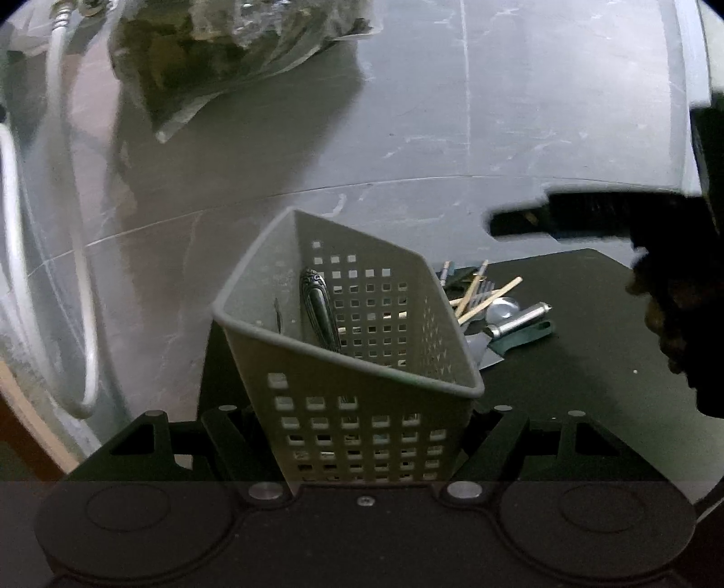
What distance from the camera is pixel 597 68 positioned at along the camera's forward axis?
0.375m

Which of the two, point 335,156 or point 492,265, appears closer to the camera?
point 335,156

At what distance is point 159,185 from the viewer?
1.066 feet

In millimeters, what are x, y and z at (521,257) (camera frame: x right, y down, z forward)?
(263, -87, 521)

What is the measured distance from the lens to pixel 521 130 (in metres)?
0.412

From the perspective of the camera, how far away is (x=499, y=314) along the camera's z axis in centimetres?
35.6

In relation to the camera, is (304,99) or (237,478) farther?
(304,99)

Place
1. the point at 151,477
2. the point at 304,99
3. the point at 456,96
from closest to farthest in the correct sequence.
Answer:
1. the point at 151,477
2. the point at 304,99
3. the point at 456,96

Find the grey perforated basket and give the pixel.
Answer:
(362, 394)

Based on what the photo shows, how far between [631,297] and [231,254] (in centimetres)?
56.8

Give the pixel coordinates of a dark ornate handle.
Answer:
[319, 312]

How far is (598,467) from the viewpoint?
0.201 feet

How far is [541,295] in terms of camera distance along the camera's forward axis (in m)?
0.416

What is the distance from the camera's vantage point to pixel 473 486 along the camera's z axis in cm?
6.1

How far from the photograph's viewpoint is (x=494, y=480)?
0.063m

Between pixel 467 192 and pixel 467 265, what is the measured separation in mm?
114

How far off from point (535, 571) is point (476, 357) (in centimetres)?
28.6

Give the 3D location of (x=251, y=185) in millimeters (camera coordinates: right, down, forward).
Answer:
(-132, -144, 361)

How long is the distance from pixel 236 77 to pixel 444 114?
0.892ft
